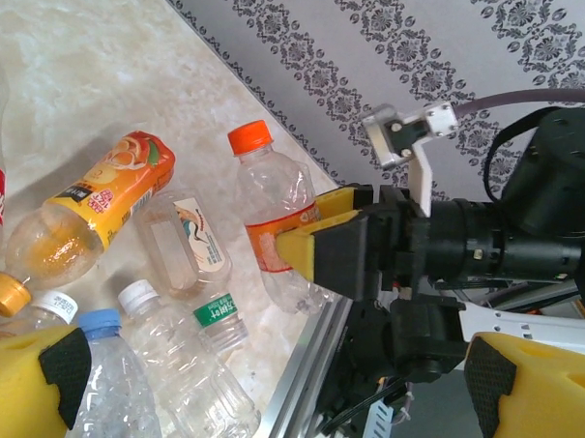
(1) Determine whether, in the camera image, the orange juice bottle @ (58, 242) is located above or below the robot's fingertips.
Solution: above
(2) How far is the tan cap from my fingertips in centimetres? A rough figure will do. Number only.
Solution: 25
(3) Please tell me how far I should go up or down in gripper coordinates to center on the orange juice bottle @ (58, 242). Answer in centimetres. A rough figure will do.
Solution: 8 down
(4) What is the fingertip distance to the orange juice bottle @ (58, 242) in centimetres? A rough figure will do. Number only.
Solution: 26
